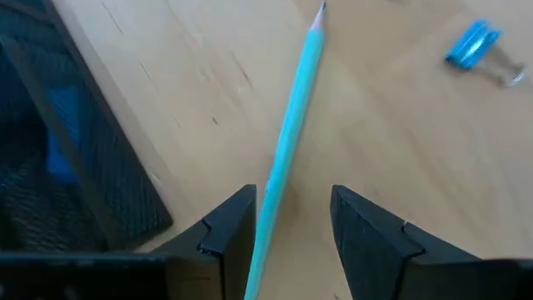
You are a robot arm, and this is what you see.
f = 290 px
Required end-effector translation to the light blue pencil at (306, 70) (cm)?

I can touch the light blue pencil at (306, 70) with my fingertips by moving 0.5 cm to the right, 4.5 cm up and 2.6 cm forward.

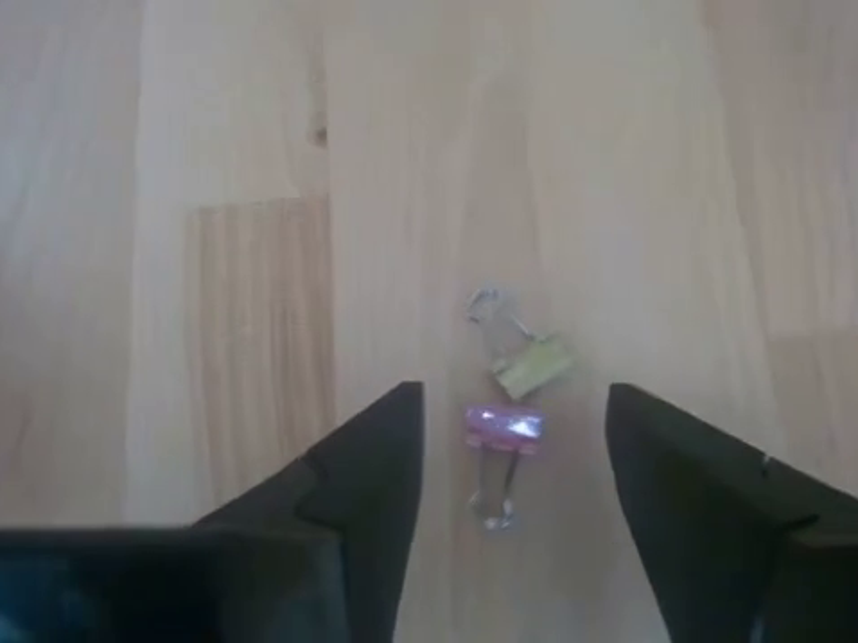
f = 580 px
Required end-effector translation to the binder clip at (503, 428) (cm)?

I can touch the binder clip at (503, 428) with my fingertips by moving 0.4 cm to the left, 0.5 cm down and 0.5 cm forward.

